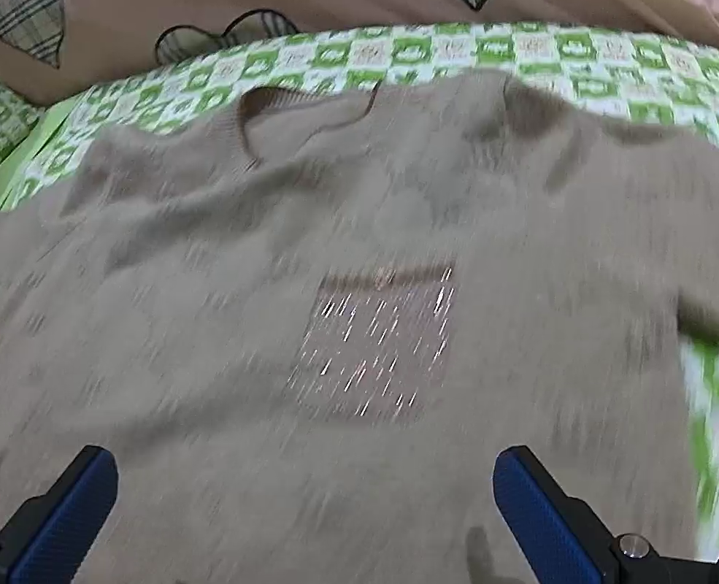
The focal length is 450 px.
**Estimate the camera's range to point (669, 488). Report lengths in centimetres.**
11.6 cm

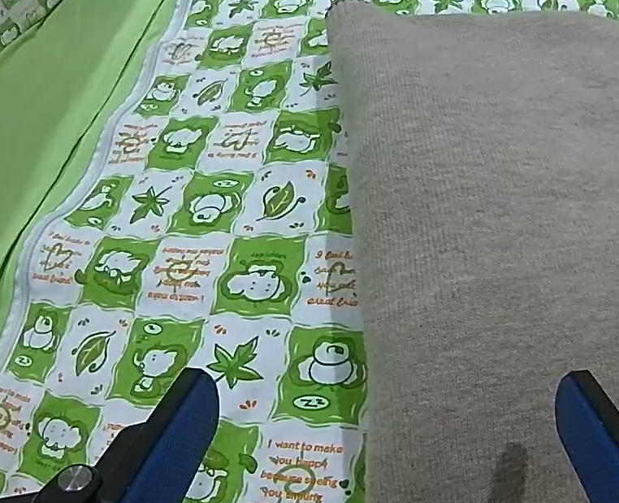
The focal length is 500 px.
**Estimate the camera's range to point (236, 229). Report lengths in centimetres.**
26.2 cm

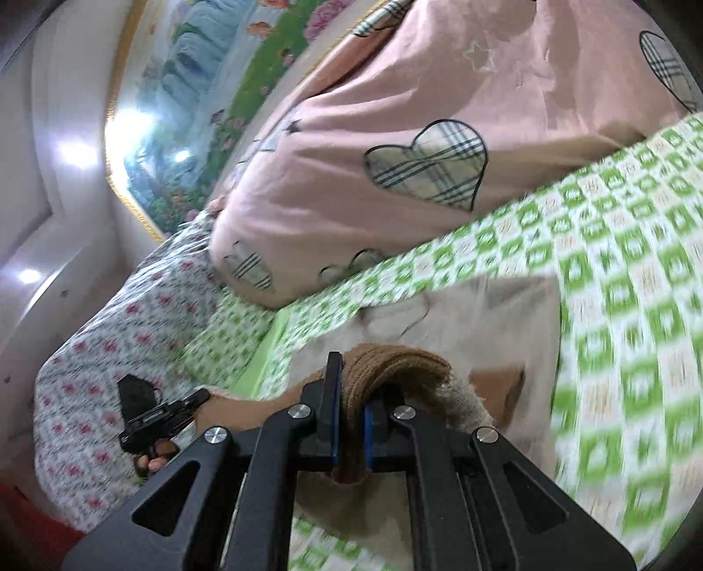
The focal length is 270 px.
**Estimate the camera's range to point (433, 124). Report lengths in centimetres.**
34.4 cm

